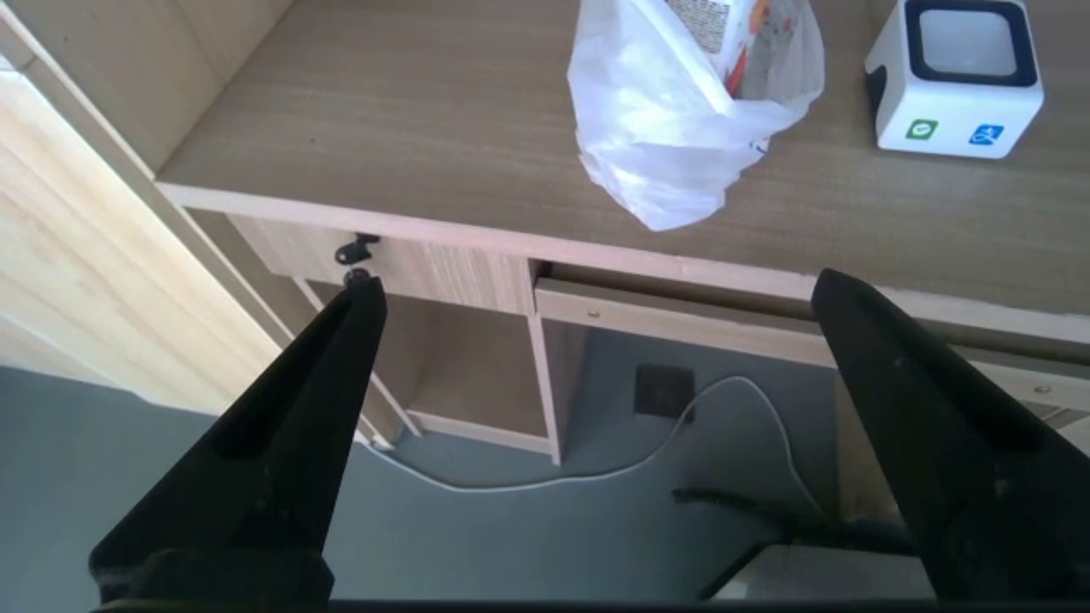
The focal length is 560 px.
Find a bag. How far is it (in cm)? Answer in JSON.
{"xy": [683, 103], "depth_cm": 31.7}
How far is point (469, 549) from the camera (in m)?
0.971
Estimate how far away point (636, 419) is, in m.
1.071
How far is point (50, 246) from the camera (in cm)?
57.5
